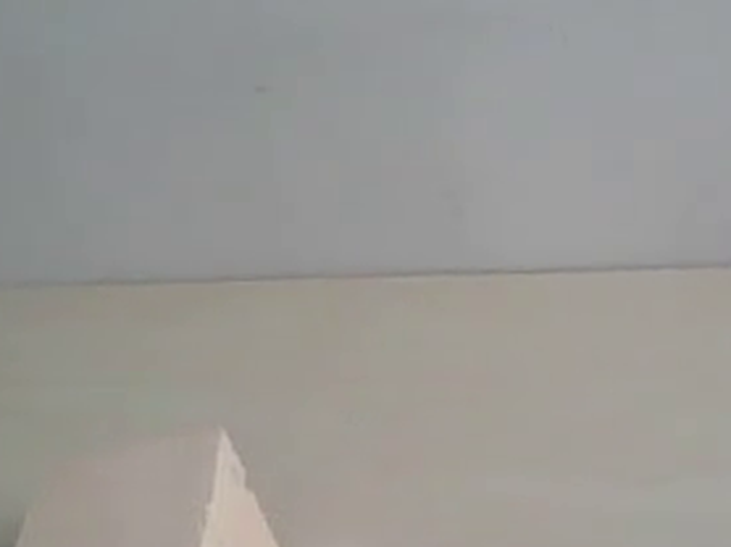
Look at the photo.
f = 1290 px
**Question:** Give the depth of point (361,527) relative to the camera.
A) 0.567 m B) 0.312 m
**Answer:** A

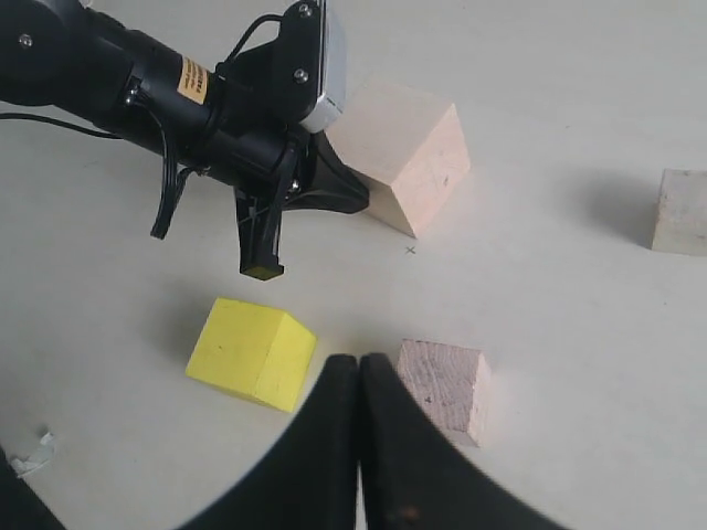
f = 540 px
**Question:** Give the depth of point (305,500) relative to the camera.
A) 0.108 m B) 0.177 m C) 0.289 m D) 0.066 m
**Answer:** D

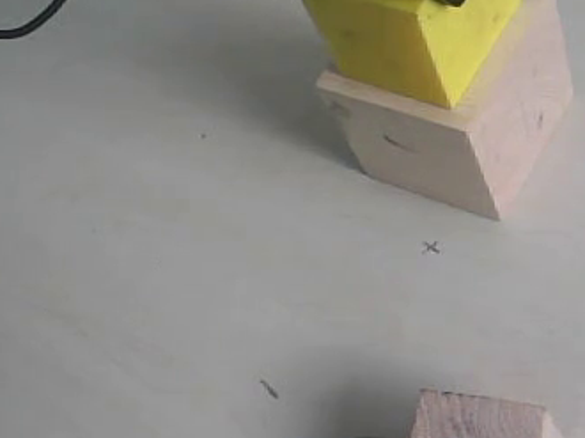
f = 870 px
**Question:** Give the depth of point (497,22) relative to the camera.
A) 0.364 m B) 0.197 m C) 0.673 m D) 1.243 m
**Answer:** A

